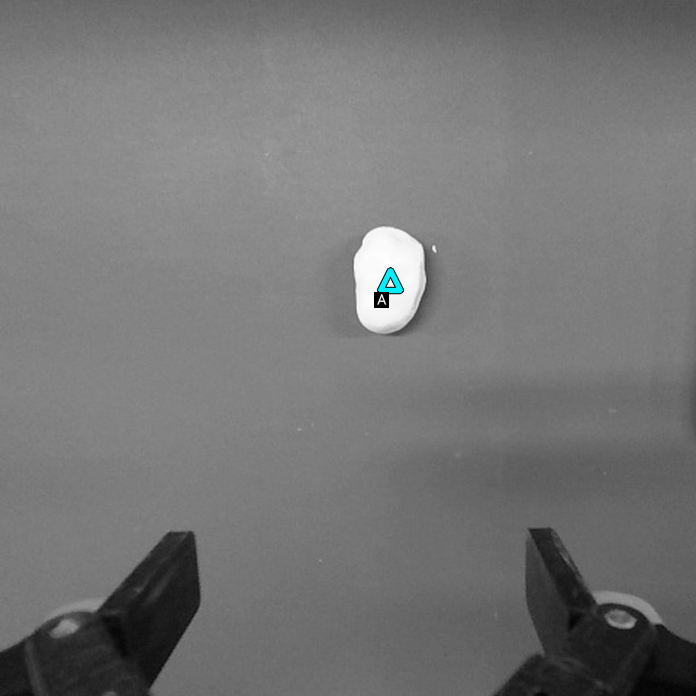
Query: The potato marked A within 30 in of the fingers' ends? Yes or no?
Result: Yes
